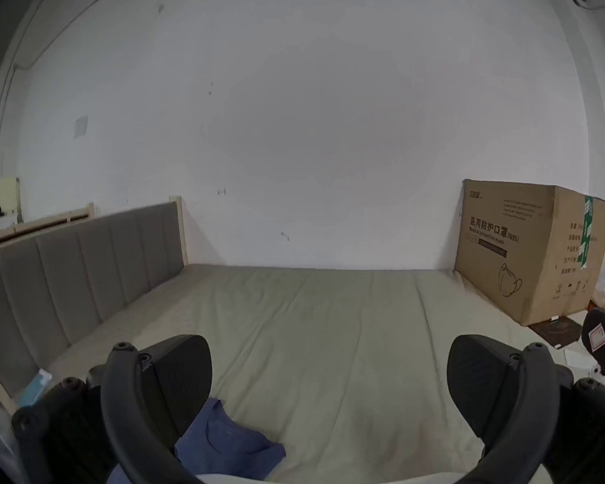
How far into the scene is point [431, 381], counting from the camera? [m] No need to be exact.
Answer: That's 0.41 metres.
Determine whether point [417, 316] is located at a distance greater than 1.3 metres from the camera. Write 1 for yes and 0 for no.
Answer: 0
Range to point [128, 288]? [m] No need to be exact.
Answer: The camera is 0.76 metres from point [128, 288].
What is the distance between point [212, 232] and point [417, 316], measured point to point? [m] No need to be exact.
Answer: It comes to 1.05 metres.
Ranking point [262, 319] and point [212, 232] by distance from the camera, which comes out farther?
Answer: Point [212, 232] is further away.
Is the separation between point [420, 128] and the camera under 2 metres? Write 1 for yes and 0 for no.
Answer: 1
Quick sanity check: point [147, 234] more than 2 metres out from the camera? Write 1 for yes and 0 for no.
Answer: 0
